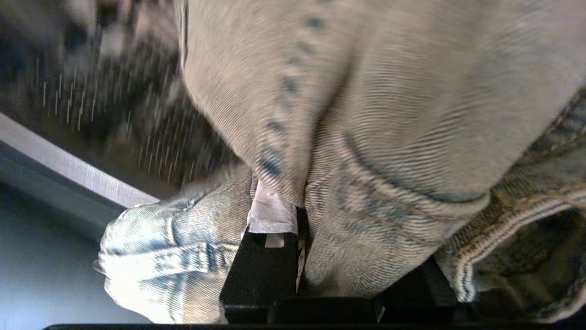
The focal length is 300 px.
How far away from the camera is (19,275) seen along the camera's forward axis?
0.148m

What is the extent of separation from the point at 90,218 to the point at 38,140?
0.201 feet

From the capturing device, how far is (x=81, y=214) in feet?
0.565

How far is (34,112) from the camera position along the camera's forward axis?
19.2 cm

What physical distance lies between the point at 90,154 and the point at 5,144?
4.2 cm

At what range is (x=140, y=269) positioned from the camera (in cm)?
12.8

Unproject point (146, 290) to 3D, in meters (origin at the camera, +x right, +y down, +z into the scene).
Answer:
(-0.064, 0.054, 0.126)

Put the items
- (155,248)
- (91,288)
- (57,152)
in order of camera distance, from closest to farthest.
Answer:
1. (155,248)
2. (91,288)
3. (57,152)

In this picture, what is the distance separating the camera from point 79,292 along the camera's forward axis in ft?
0.507

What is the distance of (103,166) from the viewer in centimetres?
19.7

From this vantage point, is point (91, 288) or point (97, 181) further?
point (97, 181)

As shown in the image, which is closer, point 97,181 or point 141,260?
point 141,260

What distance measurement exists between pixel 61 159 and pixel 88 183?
0.073 ft

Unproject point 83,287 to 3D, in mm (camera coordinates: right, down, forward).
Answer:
(-113, 65, 156)

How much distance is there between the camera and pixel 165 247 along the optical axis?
0.417 ft

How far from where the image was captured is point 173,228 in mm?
128

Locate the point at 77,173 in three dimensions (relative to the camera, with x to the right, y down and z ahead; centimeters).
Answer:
(-13.5, 0.4, 18.2)

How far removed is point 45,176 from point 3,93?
0.209ft

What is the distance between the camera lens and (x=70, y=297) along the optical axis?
152 mm

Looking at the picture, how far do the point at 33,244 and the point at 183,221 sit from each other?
97mm

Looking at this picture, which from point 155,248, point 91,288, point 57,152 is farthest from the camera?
point 57,152

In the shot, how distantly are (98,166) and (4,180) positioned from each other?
0.150 feet

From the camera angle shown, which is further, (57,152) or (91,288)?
(57,152)
